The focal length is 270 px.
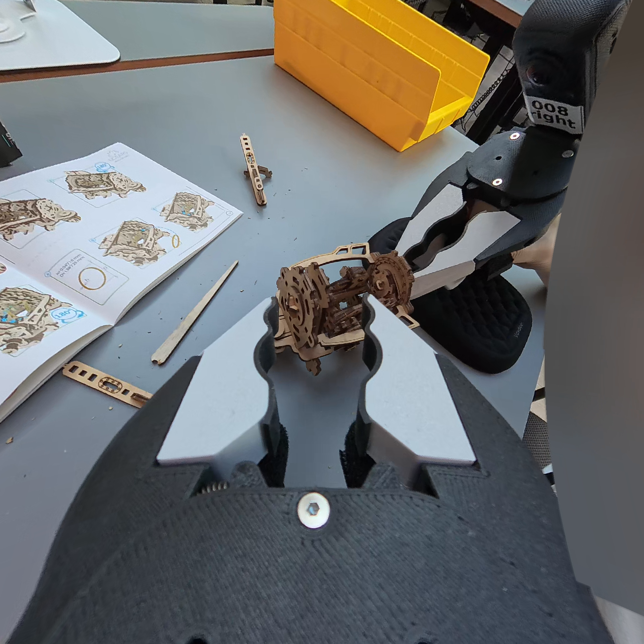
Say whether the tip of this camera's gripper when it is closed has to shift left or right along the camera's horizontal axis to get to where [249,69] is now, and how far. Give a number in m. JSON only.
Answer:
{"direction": "left", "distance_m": 0.111}

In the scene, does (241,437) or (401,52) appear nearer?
(241,437)

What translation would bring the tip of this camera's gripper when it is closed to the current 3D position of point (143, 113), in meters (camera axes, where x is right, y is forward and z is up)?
(-0.197, 0.145, 0.215)

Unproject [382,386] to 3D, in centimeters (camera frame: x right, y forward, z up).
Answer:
(1.8, 8.0, -1.9)

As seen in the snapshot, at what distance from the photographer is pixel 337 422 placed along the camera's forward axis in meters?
0.193

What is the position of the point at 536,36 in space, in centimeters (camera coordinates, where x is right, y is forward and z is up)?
(10.8, 13.6, 14.4)

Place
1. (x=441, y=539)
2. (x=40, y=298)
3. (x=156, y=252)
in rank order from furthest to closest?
(x=156, y=252) → (x=40, y=298) → (x=441, y=539)

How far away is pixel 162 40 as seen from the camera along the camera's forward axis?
38.4 centimetres

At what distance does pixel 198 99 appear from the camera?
0.339 meters

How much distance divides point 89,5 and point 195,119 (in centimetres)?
27.4

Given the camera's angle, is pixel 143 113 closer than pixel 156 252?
No

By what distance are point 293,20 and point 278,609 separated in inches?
22.99

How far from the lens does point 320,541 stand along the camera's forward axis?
4.6 centimetres

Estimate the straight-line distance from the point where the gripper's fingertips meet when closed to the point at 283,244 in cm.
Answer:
13.0

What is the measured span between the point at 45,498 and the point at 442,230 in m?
0.303

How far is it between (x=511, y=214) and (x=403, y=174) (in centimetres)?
23.7

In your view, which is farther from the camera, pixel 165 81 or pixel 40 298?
pixel 165 81

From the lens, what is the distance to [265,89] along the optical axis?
15.65 inches

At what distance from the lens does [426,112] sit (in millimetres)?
357

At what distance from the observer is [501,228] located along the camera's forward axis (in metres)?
0.191

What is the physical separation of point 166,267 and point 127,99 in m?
0.247

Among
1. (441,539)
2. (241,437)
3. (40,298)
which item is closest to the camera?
(441,539)

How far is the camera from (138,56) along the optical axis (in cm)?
35.0

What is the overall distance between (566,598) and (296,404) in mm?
160

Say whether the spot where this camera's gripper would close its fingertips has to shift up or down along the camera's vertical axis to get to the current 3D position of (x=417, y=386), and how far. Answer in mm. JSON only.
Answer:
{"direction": "down", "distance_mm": 34}

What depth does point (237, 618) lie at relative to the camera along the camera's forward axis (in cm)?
3.9

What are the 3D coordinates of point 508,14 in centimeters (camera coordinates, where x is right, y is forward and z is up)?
(71.6, 103.6, 117.8)
